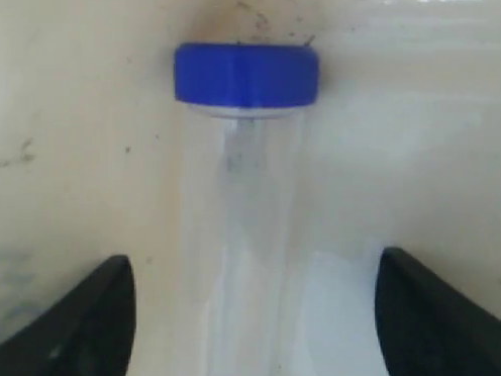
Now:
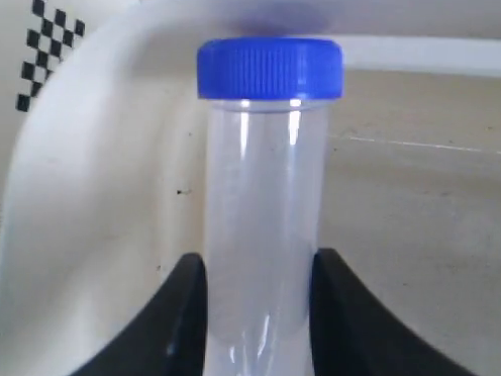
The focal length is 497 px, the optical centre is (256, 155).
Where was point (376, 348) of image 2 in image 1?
on the gripper
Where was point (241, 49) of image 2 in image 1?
moved
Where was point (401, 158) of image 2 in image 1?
[453, 39]
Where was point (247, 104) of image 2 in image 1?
moved
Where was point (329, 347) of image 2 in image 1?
on the gripper
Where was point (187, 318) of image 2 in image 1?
on the gripper
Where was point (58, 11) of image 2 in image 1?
out of view
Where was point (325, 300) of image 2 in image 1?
on the gripper
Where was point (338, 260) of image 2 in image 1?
on the gripper
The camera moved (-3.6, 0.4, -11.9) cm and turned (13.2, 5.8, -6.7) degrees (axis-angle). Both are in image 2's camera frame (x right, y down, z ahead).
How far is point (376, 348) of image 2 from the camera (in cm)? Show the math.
In image 1: it moves with the camera, so can't triangulate
Depth by eye ≈ 7.8 cm
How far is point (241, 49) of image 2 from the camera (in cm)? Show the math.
In image 1: it moved, so can't triangulate
Depth by eye ≈ 9.4 cm
